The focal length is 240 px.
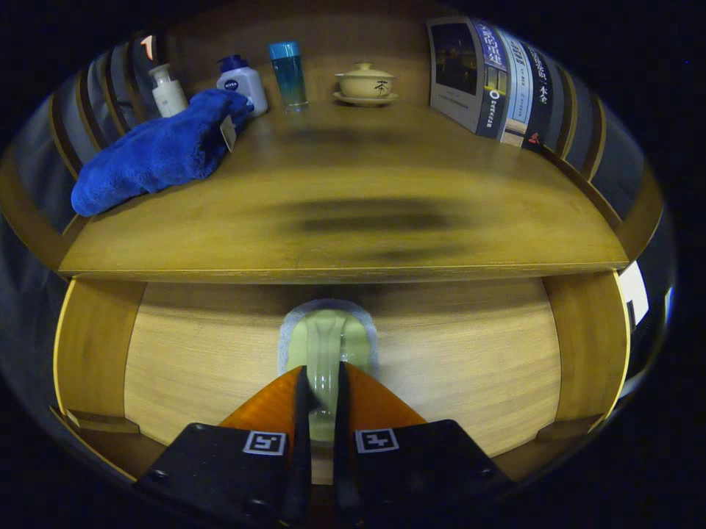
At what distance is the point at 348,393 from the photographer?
93 mm

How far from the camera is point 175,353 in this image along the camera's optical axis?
166 mm

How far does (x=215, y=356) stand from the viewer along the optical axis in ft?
0.557

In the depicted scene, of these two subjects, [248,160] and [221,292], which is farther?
[221,292]

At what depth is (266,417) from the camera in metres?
0.069

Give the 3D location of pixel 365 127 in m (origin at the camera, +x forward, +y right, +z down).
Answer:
(0.192, 0.017, -0.152)

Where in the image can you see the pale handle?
(328, 345)

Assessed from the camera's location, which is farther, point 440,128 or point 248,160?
point 440,128

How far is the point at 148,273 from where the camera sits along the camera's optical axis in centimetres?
10.0

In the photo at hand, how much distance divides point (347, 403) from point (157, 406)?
0.697 feet

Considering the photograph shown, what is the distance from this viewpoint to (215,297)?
205 millimetres

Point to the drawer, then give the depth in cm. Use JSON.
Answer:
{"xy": [199, 353], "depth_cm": 17.0}

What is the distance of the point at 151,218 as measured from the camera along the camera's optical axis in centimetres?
12.4

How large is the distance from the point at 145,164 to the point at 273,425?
226mm

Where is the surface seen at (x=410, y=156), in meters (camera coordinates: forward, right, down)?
(0.155, 0.045, -0.091)

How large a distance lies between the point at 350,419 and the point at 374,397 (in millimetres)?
23

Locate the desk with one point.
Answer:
(324, 220)

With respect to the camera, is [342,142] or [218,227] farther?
[342,142]

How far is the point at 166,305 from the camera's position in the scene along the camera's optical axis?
0.196 m

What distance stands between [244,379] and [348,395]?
12.0 centimetres
